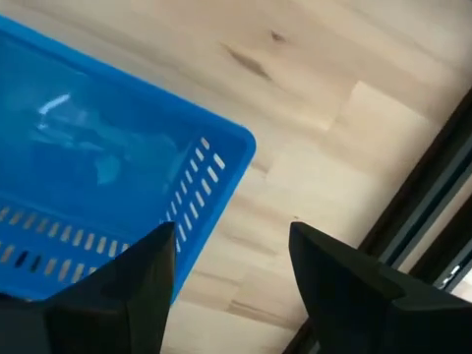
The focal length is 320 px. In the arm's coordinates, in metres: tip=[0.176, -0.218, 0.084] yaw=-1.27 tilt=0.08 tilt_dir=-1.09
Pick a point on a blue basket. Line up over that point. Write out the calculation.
Blue basket: at (57, 156)
Where the gripper would land: (222, 186)
Offset right in the image ≈ -0.092 m
Offset up in the image ≈ 0.002 m
Image right, in the arm's axes = (cos(yaw), sin(yaw)) = (cos(-1.27), sin(-1.27)) = (0.296, -0.955)
Image up, in the arm's axes = (-sin(yaw), cos(yaw)) = (0.955, 0.296)
Move = offset right * image right + offset up * image up = -0.092 * (0.296, -0.955) + 0.002 * (0.955, 0.296) = (-0.025, 0.088) m
Goal = tip + move = (0.176, -0.218) + (-0.025, 0.088) = (0.151, -0.130) m
Length of the move = sqrt((-0.025)^2 + 0.088^2) = 0.091 m
Lined up before moving (within 0.02 m)? 0.091 >= 0.02, so no
